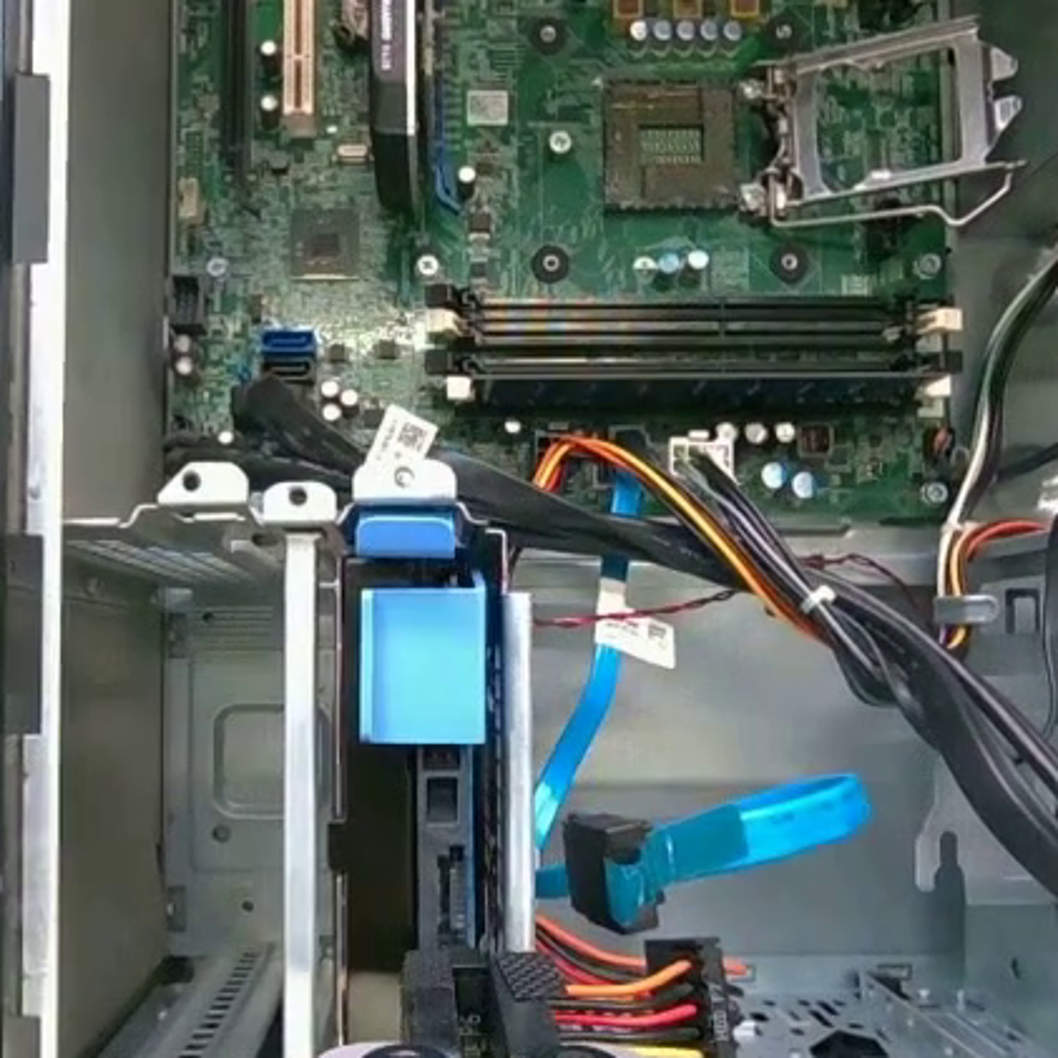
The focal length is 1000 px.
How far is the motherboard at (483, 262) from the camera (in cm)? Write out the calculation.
Real span ≈ 24.1 cm
Edge pixels: (174, 262), (946, 262)
Apparent span = 946 - 174 = 772 px
Depth = focal length · real span / apparent span = 1000 · 24.1 / 772 = 31.2 cm
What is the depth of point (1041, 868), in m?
0.200
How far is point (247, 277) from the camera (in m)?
0.313
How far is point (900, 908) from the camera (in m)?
0.319
